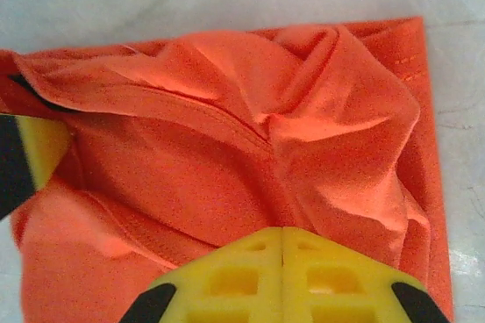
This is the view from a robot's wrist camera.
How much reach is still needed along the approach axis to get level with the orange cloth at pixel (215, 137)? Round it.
Something like 0.06 meters.
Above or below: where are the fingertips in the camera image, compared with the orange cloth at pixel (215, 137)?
In the camera image, the fingertips are below the orange cloth at pixel (215, 137).
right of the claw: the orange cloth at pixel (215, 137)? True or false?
False
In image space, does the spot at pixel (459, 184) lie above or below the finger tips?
The spot at pixel (459, 184) appears above the finger tips in the photo.
